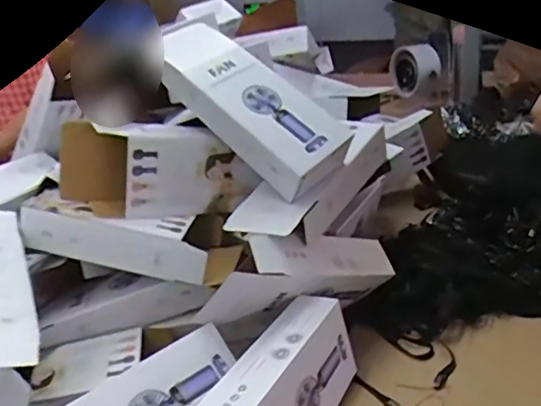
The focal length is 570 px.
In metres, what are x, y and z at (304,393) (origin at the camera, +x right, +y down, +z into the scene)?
(0.034, 0.189, 0.562)

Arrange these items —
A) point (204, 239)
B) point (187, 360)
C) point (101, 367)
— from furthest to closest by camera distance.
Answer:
point (204, 239) > point (101, 367) > point (187, 360)

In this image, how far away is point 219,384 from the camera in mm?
534

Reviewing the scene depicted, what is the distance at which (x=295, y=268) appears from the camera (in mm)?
636

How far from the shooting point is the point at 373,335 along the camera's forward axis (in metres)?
0.72

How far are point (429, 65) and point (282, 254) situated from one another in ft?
5.33

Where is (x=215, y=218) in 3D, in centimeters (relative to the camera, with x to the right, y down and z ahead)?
(-7.1, 2.1, 73.8)

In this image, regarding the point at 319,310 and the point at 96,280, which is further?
the point at 96,280

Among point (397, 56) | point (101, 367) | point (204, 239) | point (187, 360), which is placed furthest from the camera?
point (397, 56)

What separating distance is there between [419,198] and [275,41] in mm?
451

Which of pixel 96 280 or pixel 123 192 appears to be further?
pixel 96 280

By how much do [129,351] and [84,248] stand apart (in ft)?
0.44

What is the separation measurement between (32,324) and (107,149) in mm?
213

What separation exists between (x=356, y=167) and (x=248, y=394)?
34.4cm

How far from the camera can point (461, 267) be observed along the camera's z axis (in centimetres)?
77.9

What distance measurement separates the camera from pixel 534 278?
2.573 ft

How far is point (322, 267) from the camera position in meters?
0.67

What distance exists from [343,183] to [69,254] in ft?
1.14

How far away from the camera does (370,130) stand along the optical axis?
30.36 inches

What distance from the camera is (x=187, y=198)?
2.338ft

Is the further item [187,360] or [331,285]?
[331,285]

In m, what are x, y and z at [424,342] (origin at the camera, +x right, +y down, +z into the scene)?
(0.192, 0.174, 0.706)

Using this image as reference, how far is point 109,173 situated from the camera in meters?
0.67
